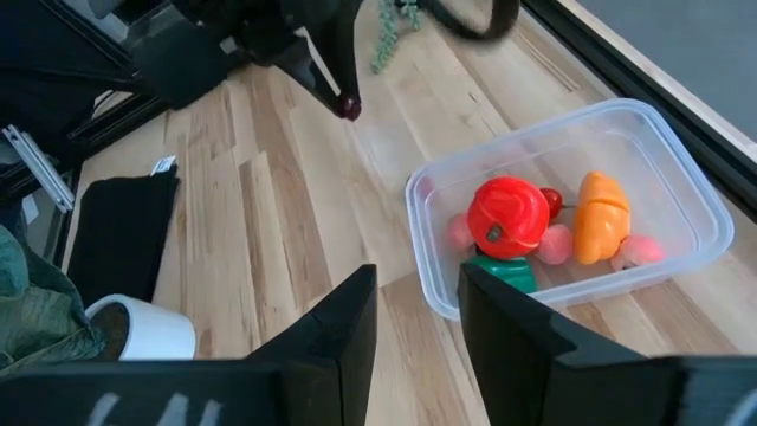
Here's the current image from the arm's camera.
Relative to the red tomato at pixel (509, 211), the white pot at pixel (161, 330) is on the left in the image.
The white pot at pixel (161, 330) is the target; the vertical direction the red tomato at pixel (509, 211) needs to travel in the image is down.
